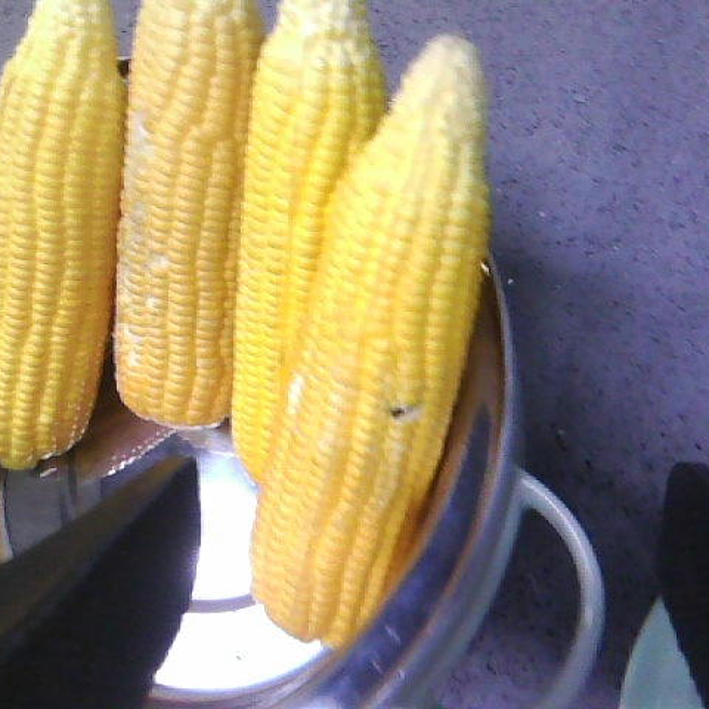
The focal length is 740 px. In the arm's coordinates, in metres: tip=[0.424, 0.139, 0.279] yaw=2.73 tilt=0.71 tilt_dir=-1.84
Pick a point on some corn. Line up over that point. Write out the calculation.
Corn: pixel (370, 377)
Where the gripper would land: (467, 544)
Error right in the picture ~ -0.025 m
Error up in the picture ~ 0.043 m
Picture right, in the arm's axes = (cos(yaw), sin(yaw)) = (cos(2.73), sin(2.73)) = (-0.916, 0.400)
Picture up, in the arm's axes = (-sin(yaw), cos(yaw)) = (-0.400, -0.916)
Move = error right * picture right + error up * picture up = -0.025 * (-0.916, 0.400) + 0.043 * (-0.400, -0.916) = (0.006, -0.049) m
Goal = tip + move = (0.424, 0.139) + (0.006, -0.049) = (0.430, 0.090) m
Distance to move = sqrt(0.006**2 + (-0.049)**2) = 0.049 m
Already lined up (within 0.02 m)? 0.049 >= 0.02, so no
